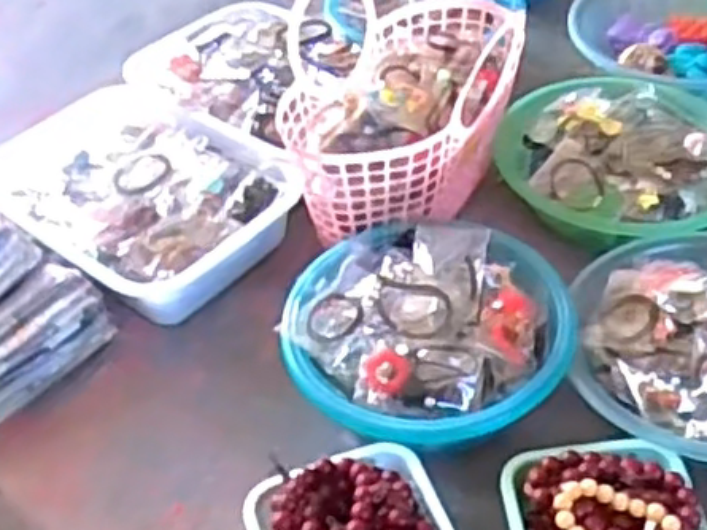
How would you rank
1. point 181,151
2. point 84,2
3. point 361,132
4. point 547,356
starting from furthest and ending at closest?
point 84,2, point 181,151, point 361,132, point 547,356

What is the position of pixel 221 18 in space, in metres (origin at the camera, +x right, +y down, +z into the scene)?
(-0.148, -0.278, 1.116)

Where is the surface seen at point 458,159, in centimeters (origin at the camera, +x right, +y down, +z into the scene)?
(9.2, -9.3, 86.4)

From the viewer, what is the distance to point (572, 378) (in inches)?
28.70

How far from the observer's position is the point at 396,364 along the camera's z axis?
73.1 cm

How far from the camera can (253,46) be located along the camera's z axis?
3.477 ft

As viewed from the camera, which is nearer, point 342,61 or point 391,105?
point 391,105

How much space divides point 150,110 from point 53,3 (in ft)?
1.30

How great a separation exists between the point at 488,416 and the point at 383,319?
0.11m

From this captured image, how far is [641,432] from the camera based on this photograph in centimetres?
69.7

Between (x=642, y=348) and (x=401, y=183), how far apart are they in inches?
9.18

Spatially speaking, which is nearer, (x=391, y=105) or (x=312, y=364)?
(x=312, y=364)

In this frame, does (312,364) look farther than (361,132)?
No

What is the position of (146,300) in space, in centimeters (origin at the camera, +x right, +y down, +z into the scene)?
(-17.4, 3.0, 83.7)

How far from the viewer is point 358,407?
718 millimetres

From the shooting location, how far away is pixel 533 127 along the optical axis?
3.159 ft

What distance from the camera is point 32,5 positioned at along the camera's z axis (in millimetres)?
1301

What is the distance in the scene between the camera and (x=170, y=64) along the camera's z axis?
1.06m

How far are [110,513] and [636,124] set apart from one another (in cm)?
58.5

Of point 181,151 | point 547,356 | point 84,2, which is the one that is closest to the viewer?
point 547,356

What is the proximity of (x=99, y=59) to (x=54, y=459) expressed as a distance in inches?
21.89

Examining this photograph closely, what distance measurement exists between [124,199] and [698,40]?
0.67 meters

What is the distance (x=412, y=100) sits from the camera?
86.6cm
